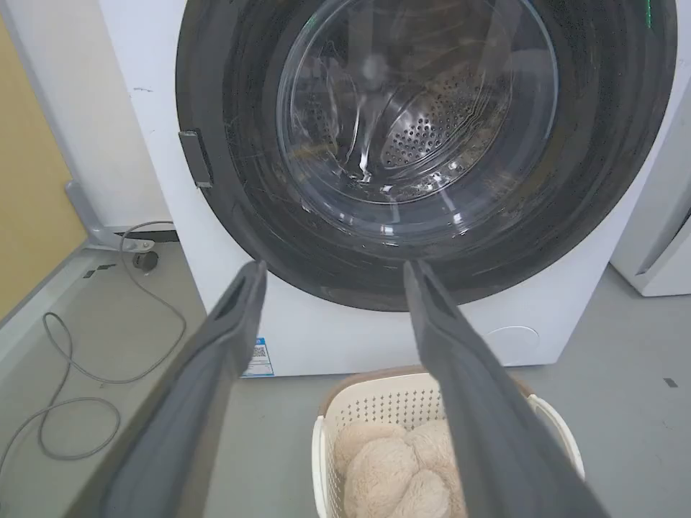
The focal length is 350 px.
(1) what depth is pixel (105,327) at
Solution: roughly 33.0 inches
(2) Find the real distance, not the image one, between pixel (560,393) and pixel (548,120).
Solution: roughly 19.7 inches
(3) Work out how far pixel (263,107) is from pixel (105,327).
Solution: roughly 29.6 inches
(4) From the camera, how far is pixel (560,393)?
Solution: roughly 25.2 inches
